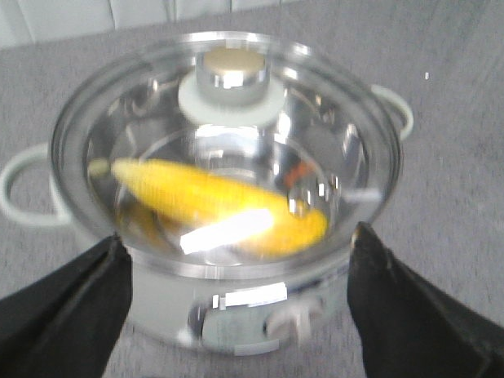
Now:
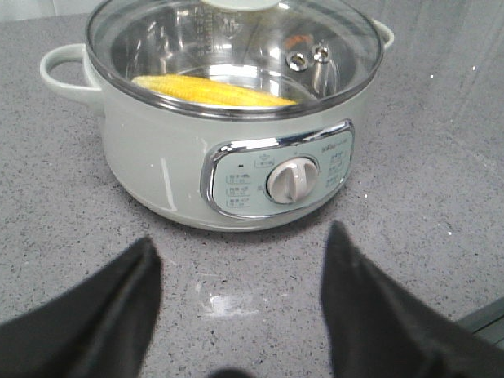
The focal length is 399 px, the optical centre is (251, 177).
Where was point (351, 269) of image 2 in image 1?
on the gripper
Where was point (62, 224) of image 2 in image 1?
hidden
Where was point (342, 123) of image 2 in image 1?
hidden
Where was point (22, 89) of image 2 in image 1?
out of view
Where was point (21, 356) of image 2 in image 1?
on the gripper
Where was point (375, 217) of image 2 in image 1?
hidden
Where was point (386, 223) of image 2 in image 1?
hidden
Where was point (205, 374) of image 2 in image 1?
out of view
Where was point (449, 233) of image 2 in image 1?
hidden
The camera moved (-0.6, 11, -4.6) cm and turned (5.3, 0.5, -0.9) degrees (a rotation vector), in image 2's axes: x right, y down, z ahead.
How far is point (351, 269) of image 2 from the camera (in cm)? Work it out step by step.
In image 1: it moves with the camera, so can't triangulate
Depth by eye ≈ 10.0 cm
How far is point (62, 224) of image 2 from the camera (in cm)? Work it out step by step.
In image 1: hidden, so can't triangulate
Depth by eye ≈ 35.0 cm
